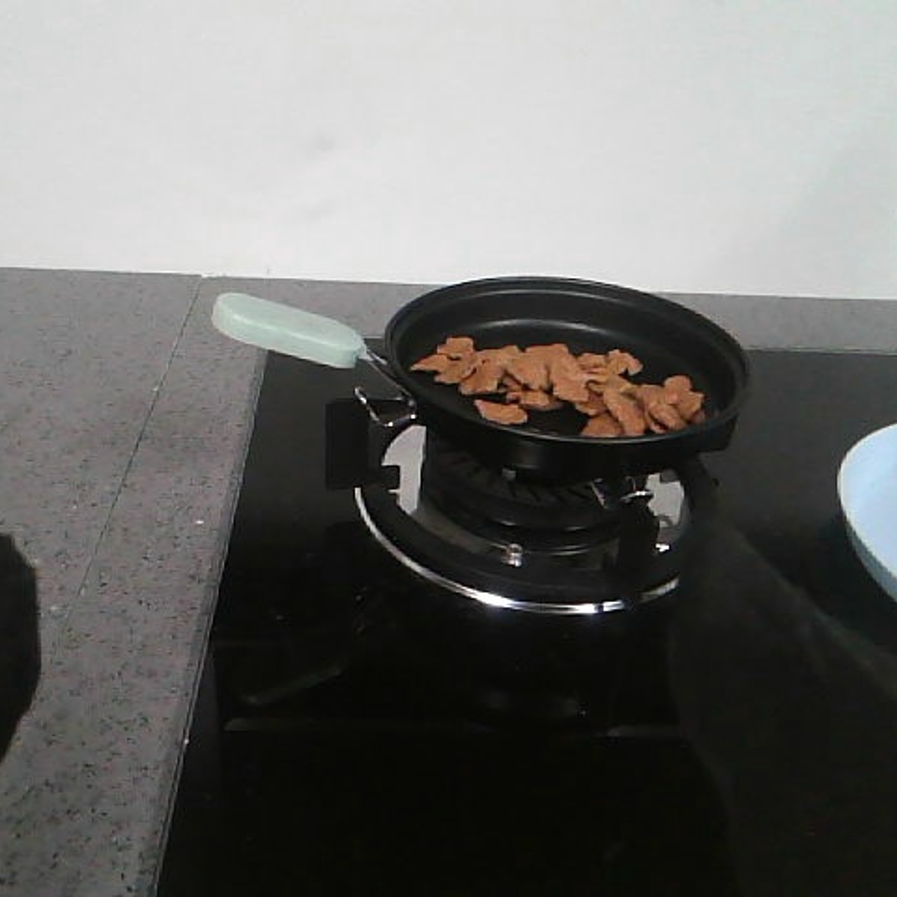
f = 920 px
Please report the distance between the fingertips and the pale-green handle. 266mm
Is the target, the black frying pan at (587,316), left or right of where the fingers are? right
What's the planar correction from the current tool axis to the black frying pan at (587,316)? 115mm to the right and 53mm down
